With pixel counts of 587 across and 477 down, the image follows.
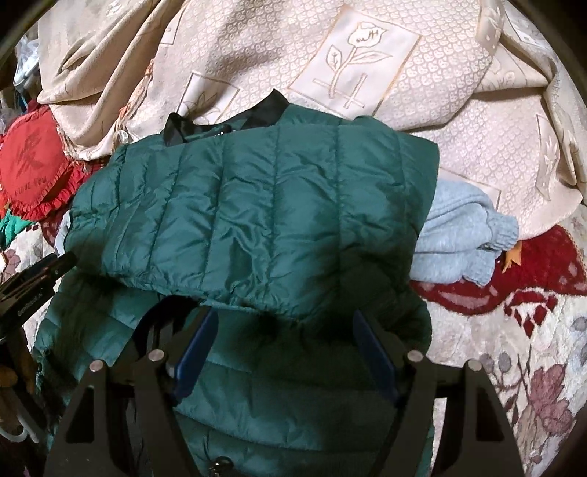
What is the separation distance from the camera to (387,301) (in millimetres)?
146

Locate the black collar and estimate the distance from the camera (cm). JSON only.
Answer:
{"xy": [228, 121], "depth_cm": 25.1}

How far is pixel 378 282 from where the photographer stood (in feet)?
0.479

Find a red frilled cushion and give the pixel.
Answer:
[33, 165]

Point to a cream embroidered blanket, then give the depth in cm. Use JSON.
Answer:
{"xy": [404, 125], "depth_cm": 20.9}

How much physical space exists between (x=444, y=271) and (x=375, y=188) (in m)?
0.121

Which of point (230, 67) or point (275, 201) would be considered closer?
point (275, 201)

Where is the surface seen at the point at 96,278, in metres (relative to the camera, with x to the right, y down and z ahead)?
(-0.224, 0.033, 0.198)

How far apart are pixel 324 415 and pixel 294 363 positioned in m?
0.042

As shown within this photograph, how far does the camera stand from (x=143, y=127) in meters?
0.277

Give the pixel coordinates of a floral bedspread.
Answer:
(532, 367)

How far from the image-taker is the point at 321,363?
0.137 meters

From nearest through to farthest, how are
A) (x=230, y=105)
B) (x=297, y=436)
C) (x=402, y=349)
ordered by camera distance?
(x=402, y=349) → (x=297, y=436) → (x=230, y=105)

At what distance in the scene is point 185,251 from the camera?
157 mm

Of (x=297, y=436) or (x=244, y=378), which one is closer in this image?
(x=297, y=436)

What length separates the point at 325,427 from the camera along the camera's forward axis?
0.106 meters

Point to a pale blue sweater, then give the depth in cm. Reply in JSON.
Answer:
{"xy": [466, 242], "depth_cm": 16.1}

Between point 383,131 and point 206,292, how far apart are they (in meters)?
0.197

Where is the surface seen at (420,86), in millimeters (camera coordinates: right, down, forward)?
(156, -187, 170)

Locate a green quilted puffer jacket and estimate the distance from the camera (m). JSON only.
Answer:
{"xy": [250, 213], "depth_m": 0.165}

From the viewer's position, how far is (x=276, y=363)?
140mm

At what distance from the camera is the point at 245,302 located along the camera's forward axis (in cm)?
15.4
